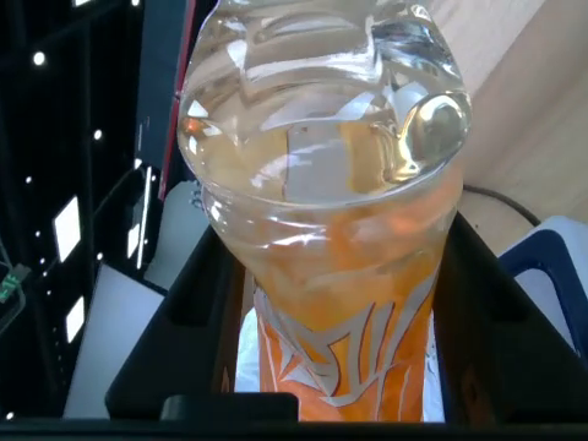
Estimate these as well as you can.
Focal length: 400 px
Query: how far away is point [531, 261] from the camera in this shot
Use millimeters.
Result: Depth: 174 mm.
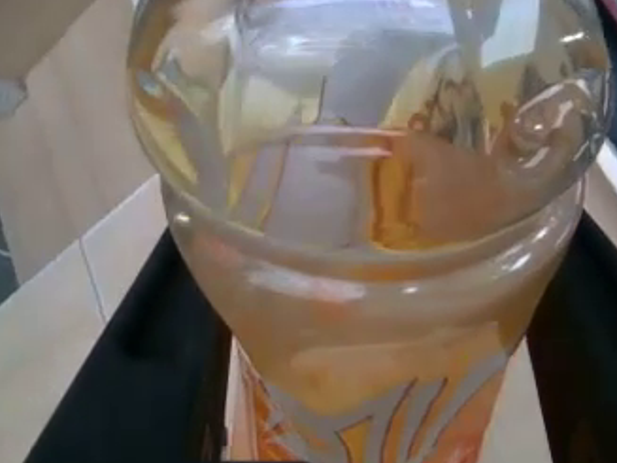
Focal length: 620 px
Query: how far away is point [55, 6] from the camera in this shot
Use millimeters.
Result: Depth: 1235 mm.
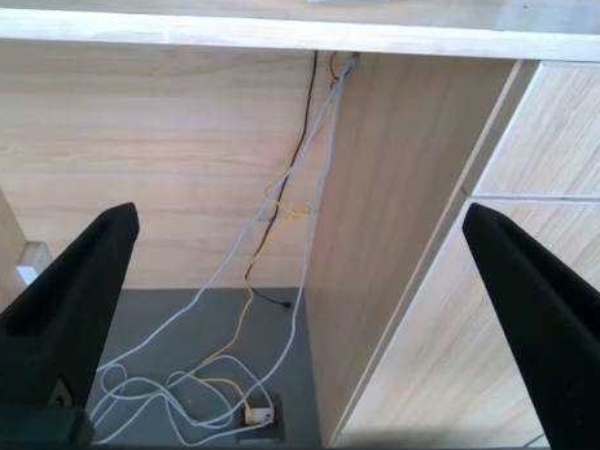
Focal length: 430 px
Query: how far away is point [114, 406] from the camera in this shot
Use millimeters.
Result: Depth: 1032 mm.
